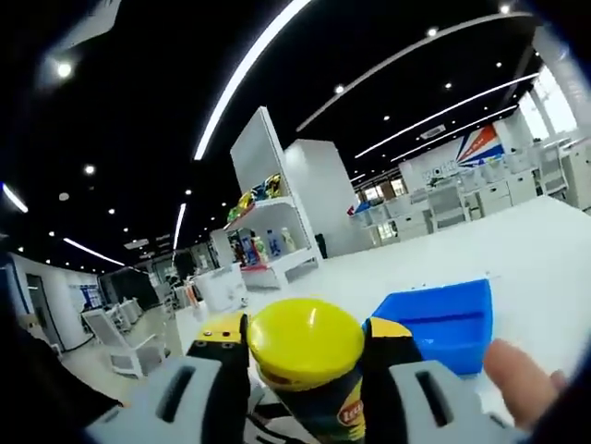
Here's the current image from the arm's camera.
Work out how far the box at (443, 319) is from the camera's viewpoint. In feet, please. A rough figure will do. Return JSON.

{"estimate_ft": 1}

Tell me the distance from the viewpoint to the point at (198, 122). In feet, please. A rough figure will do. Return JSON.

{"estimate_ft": 7}

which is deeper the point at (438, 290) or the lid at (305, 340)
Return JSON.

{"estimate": "point at (438, 290)"}

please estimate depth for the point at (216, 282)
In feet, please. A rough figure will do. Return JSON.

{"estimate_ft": 3}

